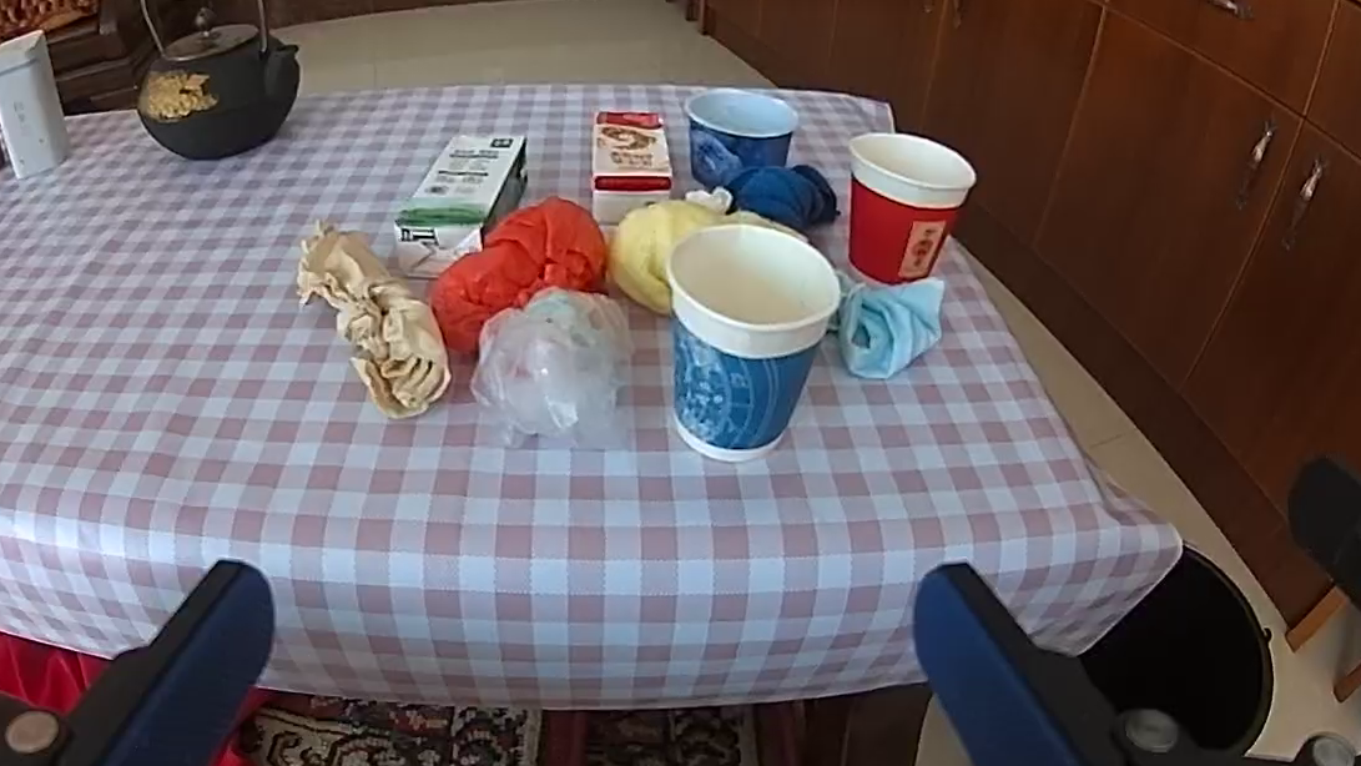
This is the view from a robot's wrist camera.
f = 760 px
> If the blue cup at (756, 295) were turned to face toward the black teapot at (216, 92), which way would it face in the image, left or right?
Left.
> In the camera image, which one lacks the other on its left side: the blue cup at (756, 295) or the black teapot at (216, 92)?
The black teapot.
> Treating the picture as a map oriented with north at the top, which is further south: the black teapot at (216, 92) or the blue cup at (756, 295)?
The blue cup.
